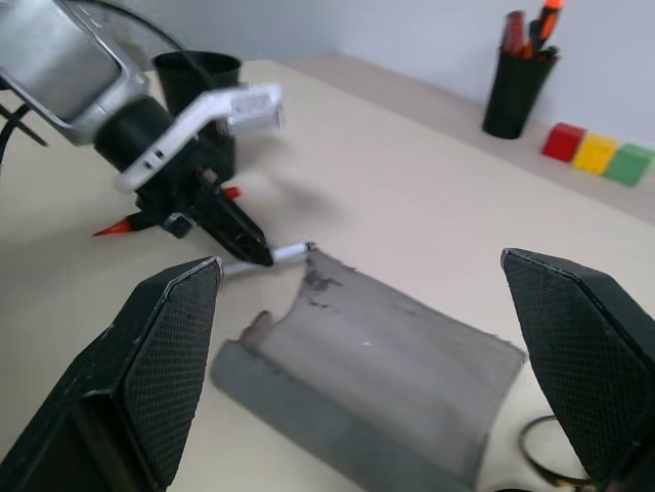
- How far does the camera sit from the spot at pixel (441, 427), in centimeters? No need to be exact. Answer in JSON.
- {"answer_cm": 24}
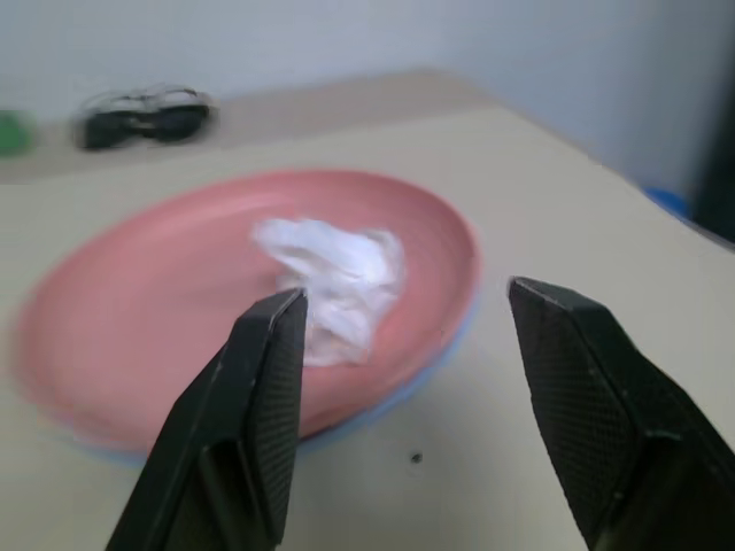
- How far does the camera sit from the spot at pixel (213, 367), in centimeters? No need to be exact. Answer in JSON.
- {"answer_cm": 7}
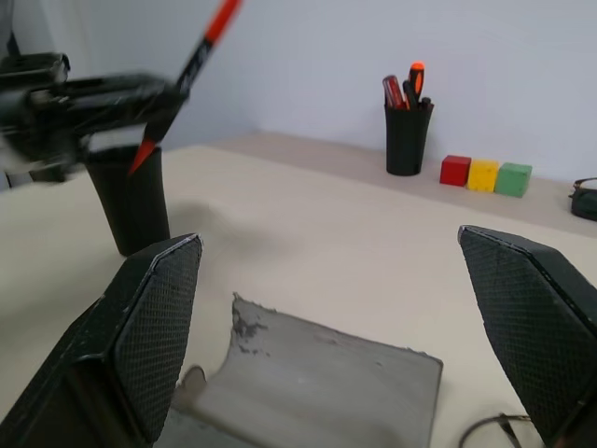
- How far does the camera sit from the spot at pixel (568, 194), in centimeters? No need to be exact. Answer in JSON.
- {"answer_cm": 55}
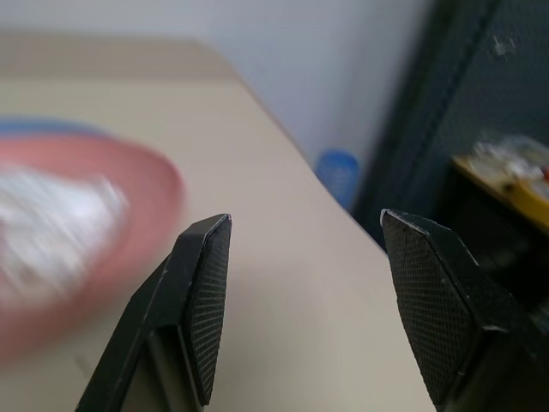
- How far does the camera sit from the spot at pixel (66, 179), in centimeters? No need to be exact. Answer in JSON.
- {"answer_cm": 22}
